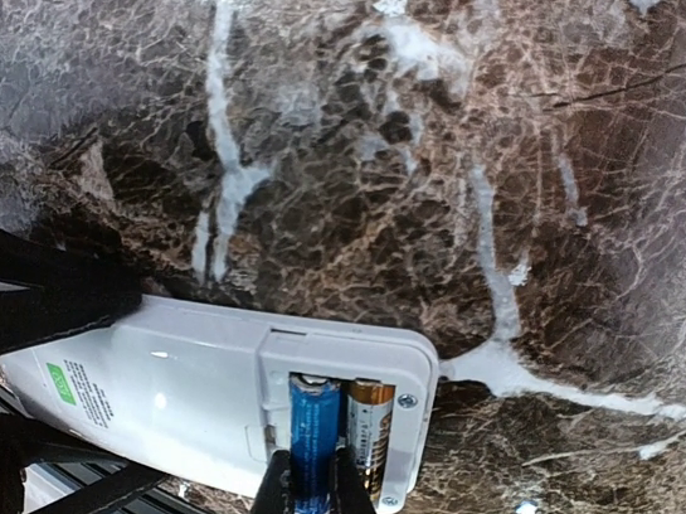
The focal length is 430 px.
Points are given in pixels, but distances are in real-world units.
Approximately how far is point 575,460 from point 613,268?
5.6cm

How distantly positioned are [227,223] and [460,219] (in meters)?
0.05

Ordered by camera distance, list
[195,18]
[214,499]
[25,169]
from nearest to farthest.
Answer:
[195,18], [25,169], [214,499]

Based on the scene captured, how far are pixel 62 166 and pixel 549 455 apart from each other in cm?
14.7

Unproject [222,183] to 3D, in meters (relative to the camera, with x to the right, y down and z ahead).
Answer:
(-0.025, -0.015, 0.086)

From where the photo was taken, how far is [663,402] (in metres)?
0.08

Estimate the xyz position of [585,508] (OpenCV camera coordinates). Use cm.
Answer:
(7.5, 7.5, 10.2)

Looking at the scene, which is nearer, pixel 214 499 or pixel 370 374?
pixel 370 374

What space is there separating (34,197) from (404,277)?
0.10 metres

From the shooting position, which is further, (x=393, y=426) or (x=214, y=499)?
(x=214, y=499)

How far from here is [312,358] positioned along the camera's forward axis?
8.2 cm

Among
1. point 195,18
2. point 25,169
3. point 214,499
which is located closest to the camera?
point 195,18

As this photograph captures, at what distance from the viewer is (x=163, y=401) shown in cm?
9.2

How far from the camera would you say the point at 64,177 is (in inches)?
3.73

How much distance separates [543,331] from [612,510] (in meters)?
0.08

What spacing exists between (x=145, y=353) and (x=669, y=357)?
119mm

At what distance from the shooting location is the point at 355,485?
2.99 inches

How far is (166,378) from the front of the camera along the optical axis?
8.9cm

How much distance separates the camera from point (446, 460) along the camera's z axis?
103mm

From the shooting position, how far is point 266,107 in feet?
0.25

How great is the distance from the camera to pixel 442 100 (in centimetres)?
7.0

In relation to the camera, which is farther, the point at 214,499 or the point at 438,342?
the point at 214,499

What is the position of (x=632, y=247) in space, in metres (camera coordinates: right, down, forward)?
(0.057, -0.002, 0.072)
